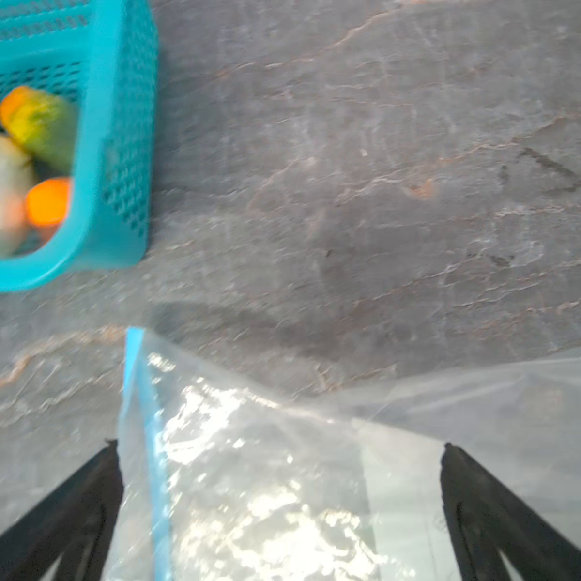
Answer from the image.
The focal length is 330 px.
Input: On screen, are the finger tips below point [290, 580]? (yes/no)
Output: no
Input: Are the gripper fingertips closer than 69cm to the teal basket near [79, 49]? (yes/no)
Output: yes
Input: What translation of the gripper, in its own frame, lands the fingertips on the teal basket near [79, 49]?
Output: left: 17.4cm / up: 12.8cm / forward: 28.2cm
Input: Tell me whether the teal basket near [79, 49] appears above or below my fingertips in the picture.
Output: above
